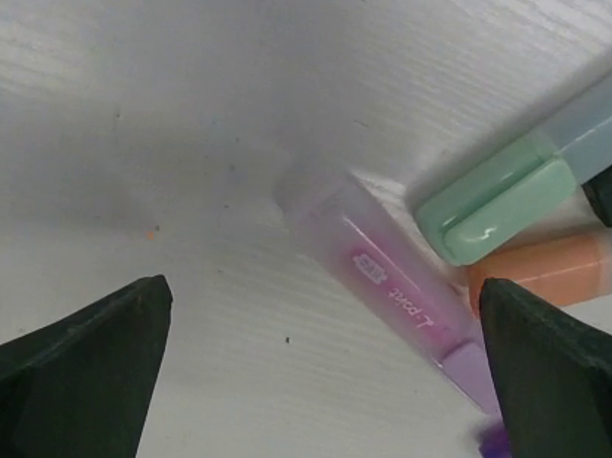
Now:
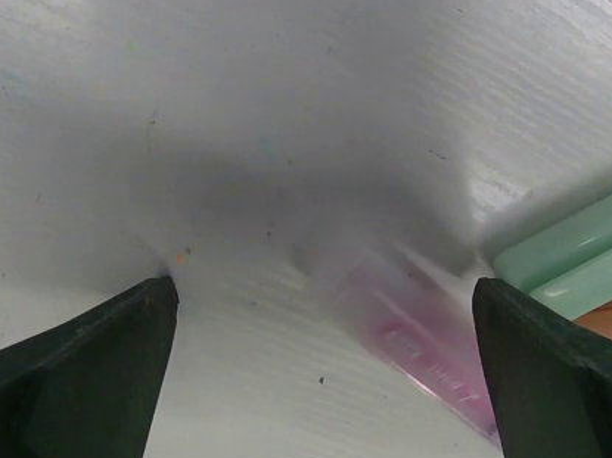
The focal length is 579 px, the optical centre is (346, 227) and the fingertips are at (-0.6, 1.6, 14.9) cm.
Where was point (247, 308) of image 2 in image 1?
[213, 277]
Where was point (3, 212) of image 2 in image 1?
out of view
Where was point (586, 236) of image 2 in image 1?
[489, 180]
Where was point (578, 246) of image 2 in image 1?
[484, 189]
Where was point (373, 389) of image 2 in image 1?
[334, 343]
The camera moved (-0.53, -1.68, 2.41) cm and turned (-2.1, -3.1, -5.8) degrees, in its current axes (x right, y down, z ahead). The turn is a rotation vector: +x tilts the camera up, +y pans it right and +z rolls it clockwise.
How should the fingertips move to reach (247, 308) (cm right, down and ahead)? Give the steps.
Same point in image 1: (213, 277)
Lens distortion: small
With the camera's turn undone = (213, 277) rotated by (2.1, 3.1, 5.8) degrees = (243, 243)
Disparity in y = 243 − 308 = -65 px
Pixels from centre = 243 − 227 = 16 px
Depth = (focal length × move down − pixels from centre × move ahead) ÷ disparity = (579 × (-1.68) − 16 × 2.41) ÷ (-65) = (-972.72 − 38.56) ÷ (-65) = -1011.28 ÷ (-65) = 15.6 cm
Right of the camera = (x − centre x) × depth ÷ focal length = (247 − 346) × 15.6 ÷ 579 = -2.7 cm
Down from the camera = (y − centre y) × depth ÷ focal length = (308 − 227) × 15.6 ÷ 579 = 2.2 cm
From the fingertips = (right, down, depth) − fingertips = (-2.7, 2.2, 15.6) − (-0.6, 1.6, 14.9) = (-2.1, 0.6, 0.7) cm
Between the fingers? maybe
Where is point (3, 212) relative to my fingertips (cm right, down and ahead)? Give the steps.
Same point in image 1: out of view, so can't triangulate
Estimated depth ≈ 13.4 cm
Right of the camera = (x − centre x) × depth ÷ focal length = (3 − 346) × 13.4 ÷ 579 = -7.9 cm
Down from the camera = (y − centre y) × depth ÷ focal length = (212 − 227) × 13.4 ÷ 579 = -0.3 cm
From the fingertips = (right, down, depth) − fingertips = (-7.9, -0.3, 13.4) − (-0.6, 1.6, 14.9) = (-7.3, -1.9, -1.5) cm
Between the fingers? no
